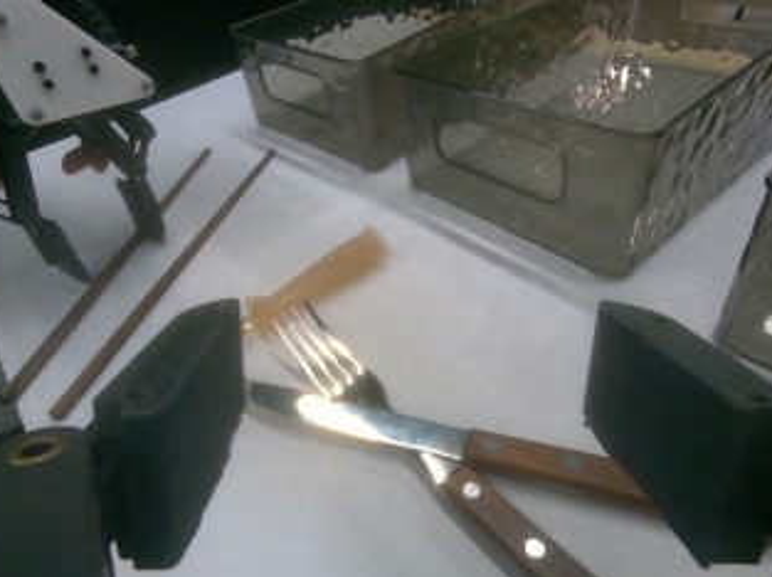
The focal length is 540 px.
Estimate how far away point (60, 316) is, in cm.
30.3
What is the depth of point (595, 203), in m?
0.238
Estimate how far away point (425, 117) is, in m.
0.297
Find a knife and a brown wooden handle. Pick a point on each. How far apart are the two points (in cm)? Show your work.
Knife: pixel (452, 450), depth ~ 19.7 cm
Brown wooden handle: pixel (568, 469), depth ~ 18.1 cm
Offset in the image plane ~ 3.7 cm
Depth offset = 19.7 - 18.1 = 1.6 cm
Distance = sqrt(offset in the image plane**2 + depth offset**2) = sqrt(3.7**2 + 1.6**2) = 4.0 cm
